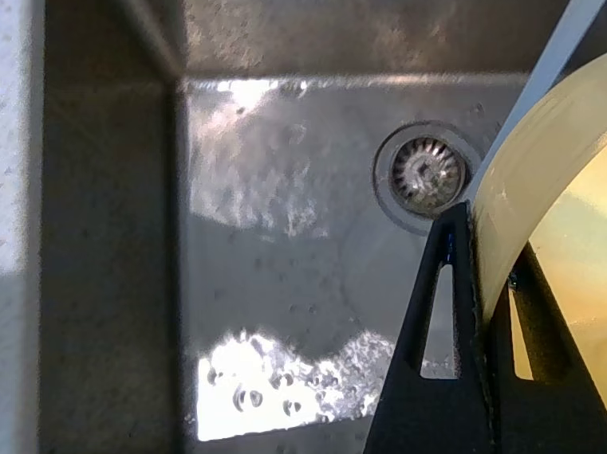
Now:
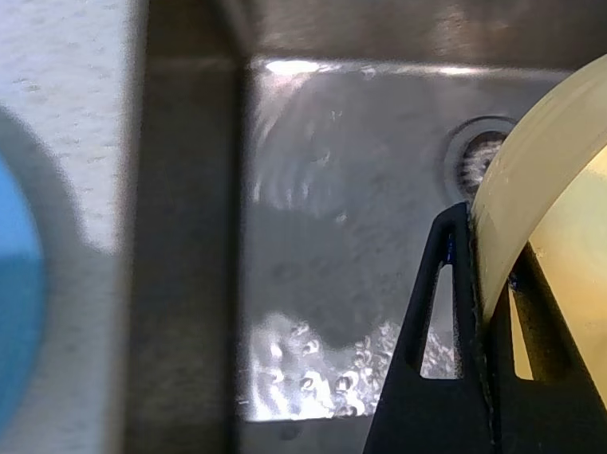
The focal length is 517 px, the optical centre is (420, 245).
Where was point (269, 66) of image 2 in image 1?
[196, 87]
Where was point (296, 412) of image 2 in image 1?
[246, 426]
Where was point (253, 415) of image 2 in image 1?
[202, 433]
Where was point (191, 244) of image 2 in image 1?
[115, 265]
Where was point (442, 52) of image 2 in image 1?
[368, 64]
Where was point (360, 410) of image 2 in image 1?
[310, 419]
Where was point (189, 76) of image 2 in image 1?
[103, 101]
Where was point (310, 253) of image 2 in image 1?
[251, 268]
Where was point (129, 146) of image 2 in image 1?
[31, 172]
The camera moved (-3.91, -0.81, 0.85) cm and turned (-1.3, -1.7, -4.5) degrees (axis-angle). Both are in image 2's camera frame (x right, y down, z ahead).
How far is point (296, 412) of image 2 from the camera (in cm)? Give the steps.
Same point in image 1: (246, 426)
Lens distortion: small
Without the rotation = (246, 426) rotated by (1.3, 1.7, 4.5) degrees = (251, 398)
Parallax in x = 251 - 296 = -45 px
Pixels from centre = 251 - 420 = -169 px
Depth = (focal length * move right - pixels from centre * move ahead) / parallax = (517 * (-3.91) - (-169) * 0.85) / (-45) = (-2021.47 - (-143.65)) / (-45) = -1877.82 / (-45) = 41.7 cm
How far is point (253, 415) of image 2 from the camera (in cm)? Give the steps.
Same point in image 1: (202, 433)
Lens distortion: small
Without the rotation = (202, 433) rotated by (1.3, 1.7, 4.5) degrees = (208, 401)
Parallax in x = 208 - 253 = -45 px
Pixels from centre = 208 - 420 = -212 px
Depth = (focal length * move right - pixels from centre * move ahead) / parallax = (517 * (-3.91) - (-212) * 0.85) / (-45) = (-2021.47 - (-180.2)) / (-45) = -1841.27 / (-45) = 40.9 cm
